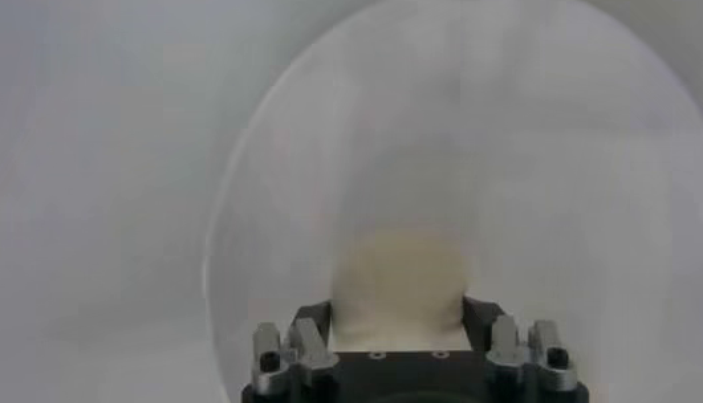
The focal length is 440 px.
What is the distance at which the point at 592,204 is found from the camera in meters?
0.257

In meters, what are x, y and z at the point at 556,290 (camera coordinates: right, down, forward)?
(0.125, 0.054, 0.258)

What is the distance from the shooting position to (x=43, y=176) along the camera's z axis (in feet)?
0.753

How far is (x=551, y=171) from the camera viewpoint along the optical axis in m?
0.253

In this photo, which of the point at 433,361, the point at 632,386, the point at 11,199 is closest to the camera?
the point at 433,361

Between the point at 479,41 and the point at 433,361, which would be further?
the point at 479,41

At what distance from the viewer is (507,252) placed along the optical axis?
253mm

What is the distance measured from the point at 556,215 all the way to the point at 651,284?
80mm

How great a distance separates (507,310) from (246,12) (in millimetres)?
224

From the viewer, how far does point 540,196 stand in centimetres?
25.4

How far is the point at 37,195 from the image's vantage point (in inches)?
9.02

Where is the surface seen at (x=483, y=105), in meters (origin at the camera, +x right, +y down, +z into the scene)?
(0.074, -0.054, 0.243)

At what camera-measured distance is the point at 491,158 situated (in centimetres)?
24.8

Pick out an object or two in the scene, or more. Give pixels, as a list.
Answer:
- steamed baozi (399,276)

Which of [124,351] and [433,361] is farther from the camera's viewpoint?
[124,351]

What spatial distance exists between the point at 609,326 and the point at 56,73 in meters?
0.341

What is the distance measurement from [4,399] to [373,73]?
0.806ft

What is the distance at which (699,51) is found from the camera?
27.2cm
